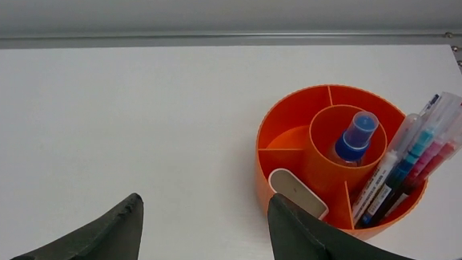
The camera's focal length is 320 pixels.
Question: which way does the metal rail at (190, 40) need to move to get to the blue-capped bottle at (356, 136)? left or right?
[A] left [B] right
Answer: B

Question: From what you can see on screen, is the orange tub at (270, 170) up or down from the metal rail at (190, 40)?
[A] up [B] down
Answer: B

Question: Looking at the picture, would you say the orange tub at (270, 170) is left or right of the pens at (398, 170)?
[A] right [B] left
Answer: B

Question: Picture-wise, does getting the metal rail at (190, 40) to the blue-capped bottle at (356, 136) require moving it down or up?
[A] up [B] down
Answer: B

Question: Relative to the metal rail at (190, 40), is the blue-capped bottle at (356, 136) closer to or farther from the camera?
[A] farther [B] closer
Answer: B

Question: If the robot picked up the orange tub at (270, 170) and carried it to the metal rail at (190, 40), would that object end up farther from the camera or closer to it than where it started?
[A] closer [B] farther
Answer: B

Question: From the camera's point of view, does the metal rail at (190, 40) need to move closer or farther to get to the pens at (398, 170)?
[A] farther [B] closer
Answer: B

